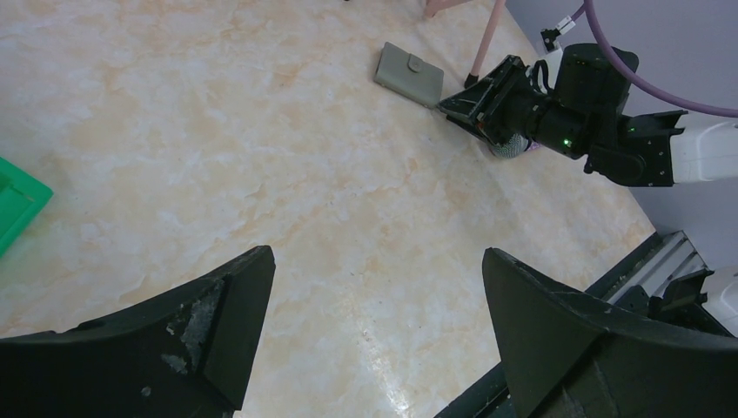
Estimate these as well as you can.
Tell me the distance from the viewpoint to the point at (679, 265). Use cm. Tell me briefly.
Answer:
Measured from the camera, the point at (679, 265) is 67.6 cm away.
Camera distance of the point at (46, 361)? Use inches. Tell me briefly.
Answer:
Along the camera's viewing axis, the point at (46, 361) is 1.9 in out.
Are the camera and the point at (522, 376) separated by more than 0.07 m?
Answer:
yes
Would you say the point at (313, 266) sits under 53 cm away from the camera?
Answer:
yes
